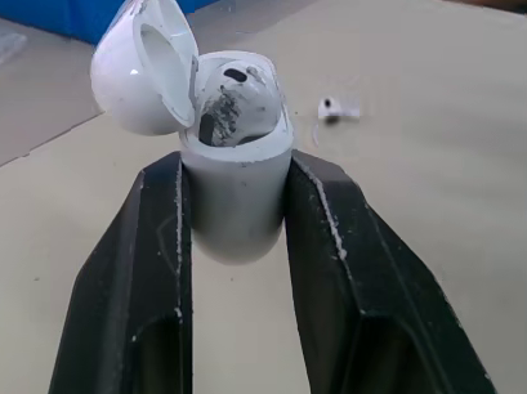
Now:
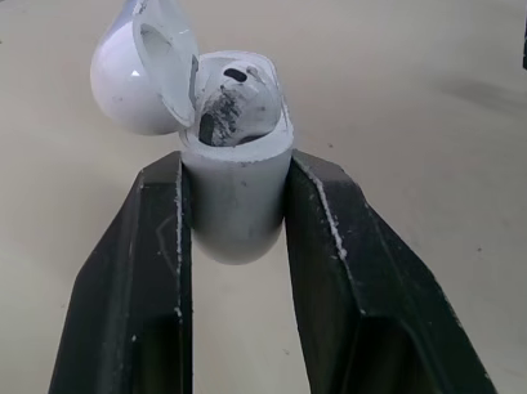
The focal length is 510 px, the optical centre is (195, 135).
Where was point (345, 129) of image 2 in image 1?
[503, 272]
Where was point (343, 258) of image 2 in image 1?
on the gripper
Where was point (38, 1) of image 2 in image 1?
hidden
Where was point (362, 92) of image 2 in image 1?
[506, 221]
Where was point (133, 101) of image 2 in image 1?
moved
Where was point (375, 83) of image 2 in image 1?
[515, 209]
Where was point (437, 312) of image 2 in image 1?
on the gripper
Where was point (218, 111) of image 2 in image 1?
moved
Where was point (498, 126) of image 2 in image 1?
out of view
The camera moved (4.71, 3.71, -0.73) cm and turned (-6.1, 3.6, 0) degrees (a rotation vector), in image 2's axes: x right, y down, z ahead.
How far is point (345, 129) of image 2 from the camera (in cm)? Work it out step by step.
Match in image 1: (503, 272)
Lens distortion: small
Corrected for the turn = (503, 272) rotated by (6.1, -3.6, 0) degrees = (455, 212)
Shift in x = 455 - 345 = 110 px
Pixels from centre = 455 - 195 = 260 px
Depth = (focal length × move right - pixels from centre × move ahead) / shift = (510 × 4.71 - 260 × (-0.73)) / 110 = (2402.1 - (-189.8)) / 110 = 2591.9 / 110 = 23.6 cm
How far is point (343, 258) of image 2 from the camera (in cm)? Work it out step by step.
Match in image 1: it moves with the camera, so can't triangulate
Estimated depth ≈ 6.5 cm
